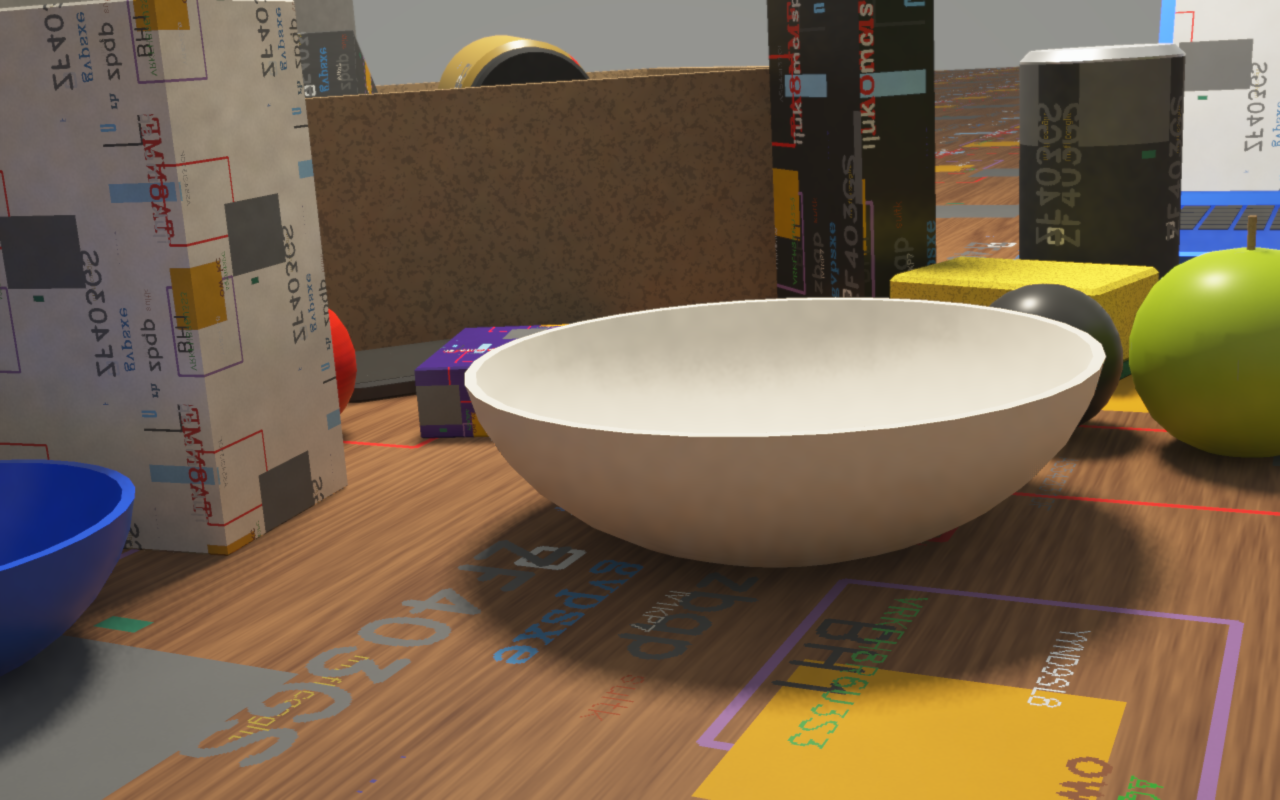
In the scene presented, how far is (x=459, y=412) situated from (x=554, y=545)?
0.129m

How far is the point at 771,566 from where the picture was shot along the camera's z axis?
0.368 m

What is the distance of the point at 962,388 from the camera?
1.457ft

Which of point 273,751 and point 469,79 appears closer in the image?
point 273,751

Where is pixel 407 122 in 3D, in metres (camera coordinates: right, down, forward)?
(-0.105, -0.126, 0.653)

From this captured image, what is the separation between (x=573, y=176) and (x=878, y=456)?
388 millimetres

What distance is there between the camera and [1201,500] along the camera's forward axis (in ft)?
1.335

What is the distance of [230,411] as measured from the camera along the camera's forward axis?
40.8 cm

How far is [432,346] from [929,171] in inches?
9.09

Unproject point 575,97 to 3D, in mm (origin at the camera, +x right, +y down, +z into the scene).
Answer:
(-30, -141, 672)

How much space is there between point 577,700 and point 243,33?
0.725ft

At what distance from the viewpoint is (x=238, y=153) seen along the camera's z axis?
16.08 inches

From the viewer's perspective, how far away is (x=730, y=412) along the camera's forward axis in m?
0.469

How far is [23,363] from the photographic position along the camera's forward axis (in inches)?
16.35

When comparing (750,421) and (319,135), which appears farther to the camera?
(319,135)

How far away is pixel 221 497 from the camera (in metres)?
0.405

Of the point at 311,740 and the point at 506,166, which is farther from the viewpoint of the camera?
the point at 506,166
